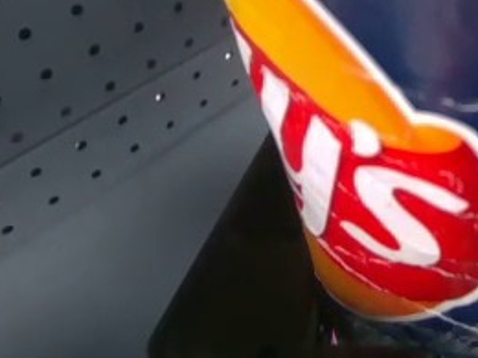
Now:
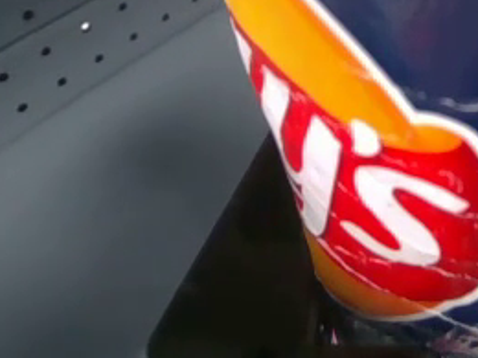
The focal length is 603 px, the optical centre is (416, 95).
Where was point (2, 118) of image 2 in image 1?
[33, 211]
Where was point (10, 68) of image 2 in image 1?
[43, 163]
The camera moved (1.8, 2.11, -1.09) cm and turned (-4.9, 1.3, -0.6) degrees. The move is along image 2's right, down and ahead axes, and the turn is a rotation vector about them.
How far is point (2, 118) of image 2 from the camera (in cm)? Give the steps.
Match in image 1: (33, 211)
Lens distortion: too large to triangulate
Estimated depth ≈ 31.1 cm
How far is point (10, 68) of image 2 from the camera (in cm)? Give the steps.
Match in image 1: (43, 163)
Lens distortion: too large to triangulate
Estimated depth ≈ 30.2 cm
